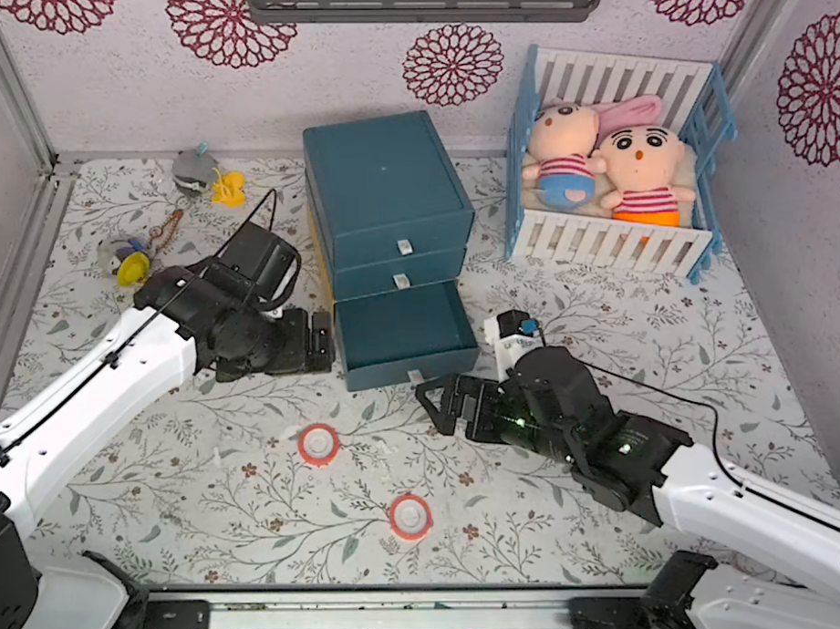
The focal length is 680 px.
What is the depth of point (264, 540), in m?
0.828
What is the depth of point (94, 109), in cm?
120.3
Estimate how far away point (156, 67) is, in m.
1.138
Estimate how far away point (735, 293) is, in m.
1.056
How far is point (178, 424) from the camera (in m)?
0.919
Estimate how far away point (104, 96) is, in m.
1.183
